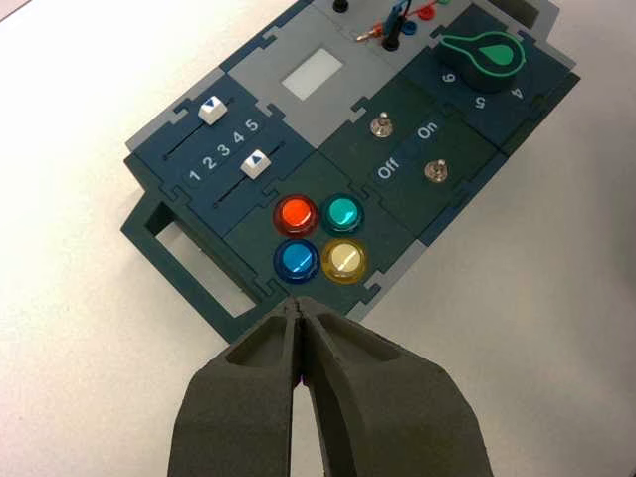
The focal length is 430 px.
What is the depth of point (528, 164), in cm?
41.9
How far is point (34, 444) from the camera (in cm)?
35.2
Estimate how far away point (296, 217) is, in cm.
30.4
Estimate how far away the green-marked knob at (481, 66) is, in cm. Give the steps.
Physical size ≈ 4.4 cm
Opposite edges: (479, 34), (484, 91)
Size in pixels = √((484 − 479)² + (91 − 34)²) = 57 px
Depth = focal length × physical size / size in pixels = 430 × 4.4 / 57 = 33.2 cm
